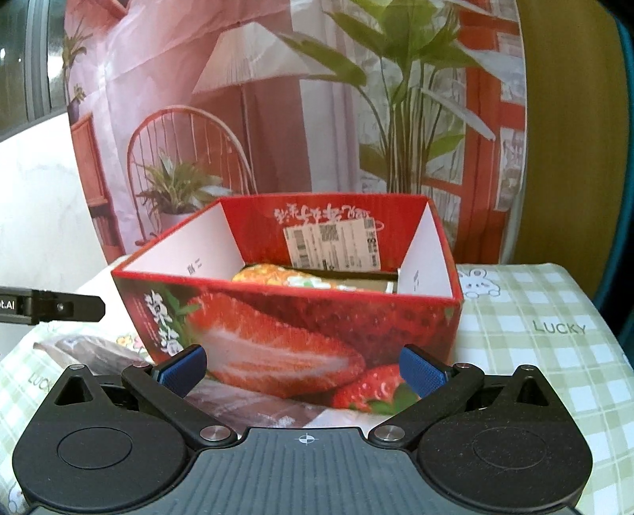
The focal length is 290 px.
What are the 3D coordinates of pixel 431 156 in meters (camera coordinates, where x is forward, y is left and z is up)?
(0.452, -0.218, 0.209)

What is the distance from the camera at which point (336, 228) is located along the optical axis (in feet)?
1.307

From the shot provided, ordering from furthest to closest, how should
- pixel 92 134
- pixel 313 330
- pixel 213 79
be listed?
pixel 92 134, pixel 213 79, pixel 313 330

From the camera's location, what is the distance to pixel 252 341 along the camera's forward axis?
0.754 ft

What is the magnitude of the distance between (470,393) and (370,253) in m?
0.337

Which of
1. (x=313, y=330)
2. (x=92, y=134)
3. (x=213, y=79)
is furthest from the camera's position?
(x=92, y=134)

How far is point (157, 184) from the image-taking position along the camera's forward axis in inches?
25.05

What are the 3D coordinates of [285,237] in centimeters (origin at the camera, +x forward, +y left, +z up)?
(42.8, 2.9, 5.7)

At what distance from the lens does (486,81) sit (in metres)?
0.331

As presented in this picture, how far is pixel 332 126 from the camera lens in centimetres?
47.0

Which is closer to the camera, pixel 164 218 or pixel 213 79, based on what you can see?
pixel 213 79

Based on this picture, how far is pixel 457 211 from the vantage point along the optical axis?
47.5 cm

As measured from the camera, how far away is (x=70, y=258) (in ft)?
3.022

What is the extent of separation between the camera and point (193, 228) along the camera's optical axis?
37.2 cm

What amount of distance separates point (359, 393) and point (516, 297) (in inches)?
11.51

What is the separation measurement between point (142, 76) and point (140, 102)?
66mm

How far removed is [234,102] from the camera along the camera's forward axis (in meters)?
0.475

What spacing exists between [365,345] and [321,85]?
43.9 centimetres

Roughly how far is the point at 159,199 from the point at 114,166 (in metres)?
0.227

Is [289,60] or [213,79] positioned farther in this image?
[213,79]

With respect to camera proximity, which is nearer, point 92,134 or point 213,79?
point 213,79

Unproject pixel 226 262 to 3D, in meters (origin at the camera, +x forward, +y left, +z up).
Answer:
(0.435, 0.118, 0.021)

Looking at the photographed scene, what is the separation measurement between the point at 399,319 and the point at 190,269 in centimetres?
27.9
